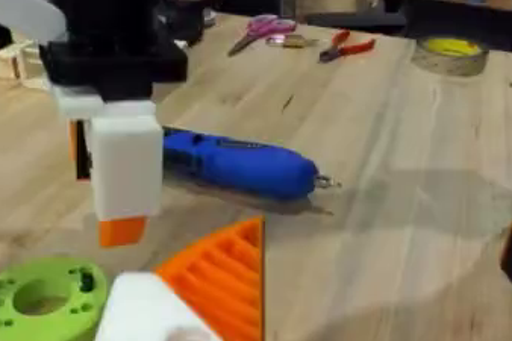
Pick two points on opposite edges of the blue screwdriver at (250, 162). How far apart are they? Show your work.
Physical span ≈ 4.5 cm
Edge pixels: (245, 192), (254, 143)
Span in the image = √((254 − 245)² + (192 − 143)²) = 50 px
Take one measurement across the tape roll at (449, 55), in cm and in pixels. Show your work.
Physical span ≈ 10.1 cm
Edge pixels: (416, 51), (487, 61)
Span in the image = √((487 − 416)² + (61 − 51)²) = 72 px
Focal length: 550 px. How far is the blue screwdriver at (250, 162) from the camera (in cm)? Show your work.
Depth = focal length × physical span ÷ span in the image = 550 × 4.5 ÷ 50 = 49.5 cm
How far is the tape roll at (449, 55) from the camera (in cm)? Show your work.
Depth = focal length × physical span ÷ span in the image = 550 × 10.1 ÷ 72 = 77.2 cm
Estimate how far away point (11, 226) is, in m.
0.46
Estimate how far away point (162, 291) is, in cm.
15.4
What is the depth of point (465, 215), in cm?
49.7
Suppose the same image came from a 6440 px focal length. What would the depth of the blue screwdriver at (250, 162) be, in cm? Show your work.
Depth = focal length × physical span ÷ span in the image = 6440 × 4.5 ÷ 50 = 579.6 cm
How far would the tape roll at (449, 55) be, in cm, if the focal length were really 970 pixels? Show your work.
Depth = focal length × physical span ÷ span in the image = 970 × 10.1 ÷ 72 = 136.1 cm
